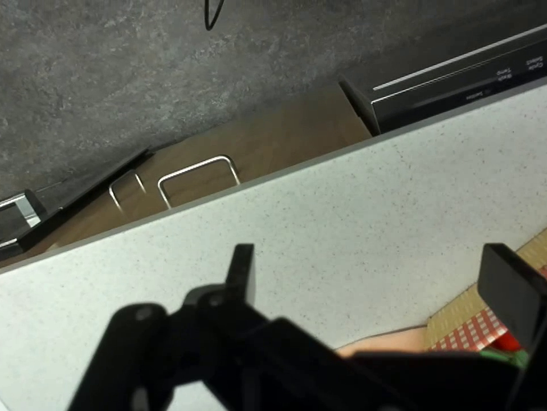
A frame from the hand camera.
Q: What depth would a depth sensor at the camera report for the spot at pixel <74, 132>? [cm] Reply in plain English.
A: The distance between the camera and the spot at pixel <74, 132> comes out to 136.2 cm.
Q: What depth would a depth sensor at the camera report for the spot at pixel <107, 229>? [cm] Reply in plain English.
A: The distance between the camera and the spot at pixel <107, 229> comes out to 54.0 cm.
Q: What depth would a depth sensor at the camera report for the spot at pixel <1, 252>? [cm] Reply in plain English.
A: The distance between the camera and the spot at pixel <1, 252> comes out to 65.9 cm.
